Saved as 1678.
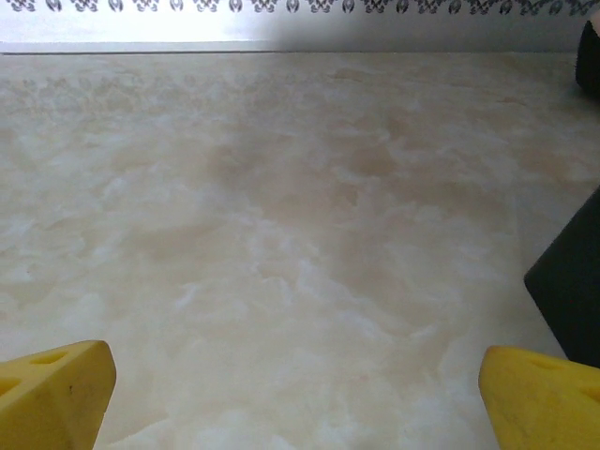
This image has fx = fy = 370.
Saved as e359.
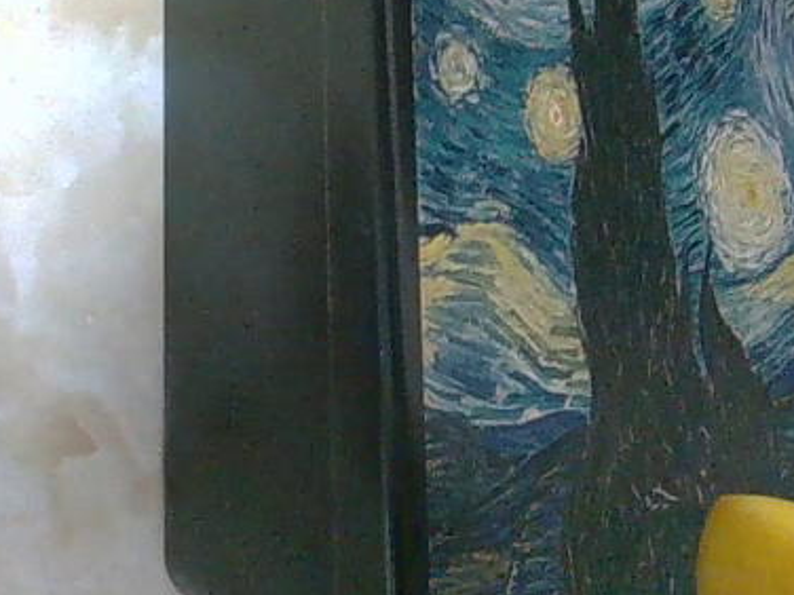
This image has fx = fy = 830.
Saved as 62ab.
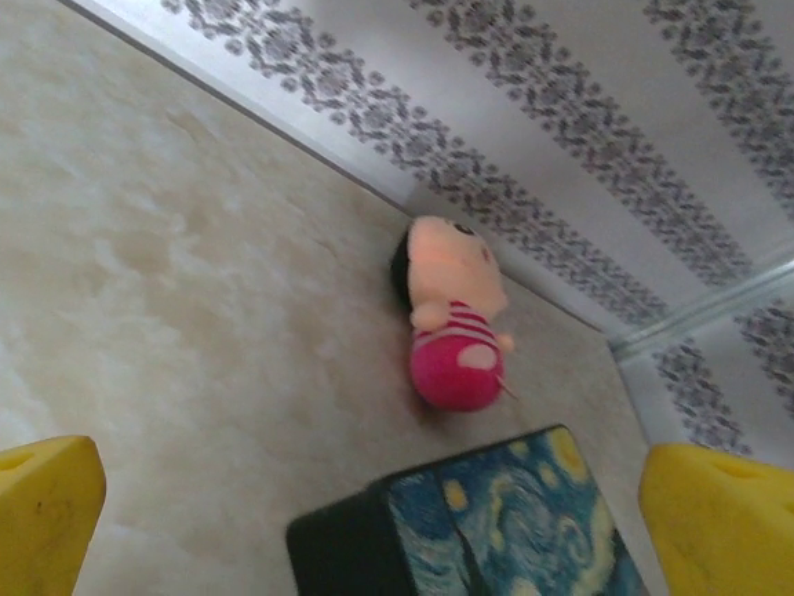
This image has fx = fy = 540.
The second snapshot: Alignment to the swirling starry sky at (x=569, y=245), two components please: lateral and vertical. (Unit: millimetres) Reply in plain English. The lateral and vertical move bringing the gripper in line with the swirling starry sky at (x=569, y=245) is 45mm right and 11mm up.
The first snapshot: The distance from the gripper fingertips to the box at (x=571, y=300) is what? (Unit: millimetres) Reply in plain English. The distance separating the box at (x=571, y=300) from the fingertips is 146mm.
